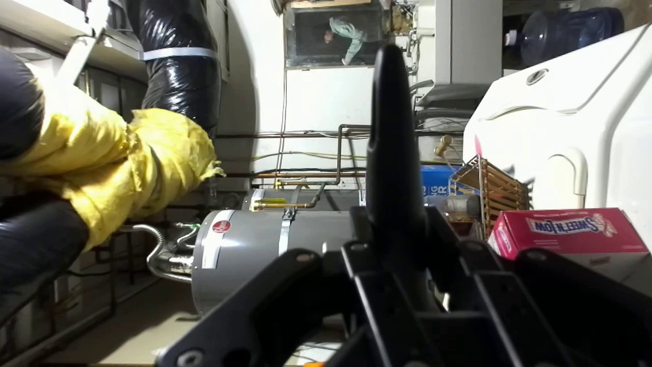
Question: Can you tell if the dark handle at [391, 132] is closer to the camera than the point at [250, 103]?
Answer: yes

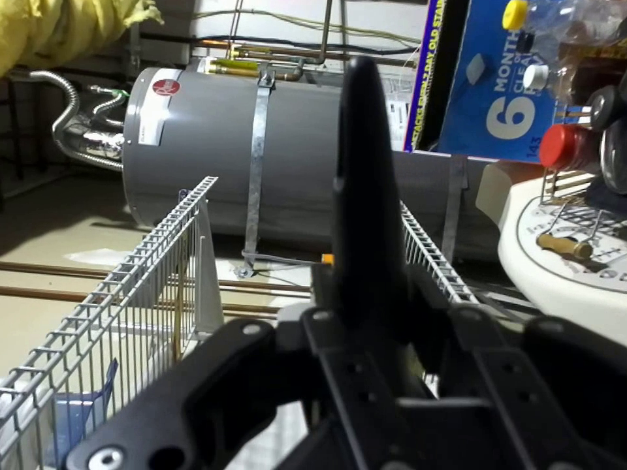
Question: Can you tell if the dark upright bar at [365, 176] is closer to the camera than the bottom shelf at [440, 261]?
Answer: yes

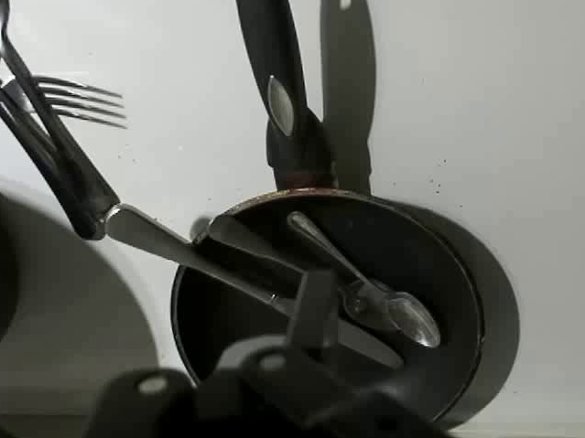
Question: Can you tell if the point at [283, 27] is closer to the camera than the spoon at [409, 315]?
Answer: yes

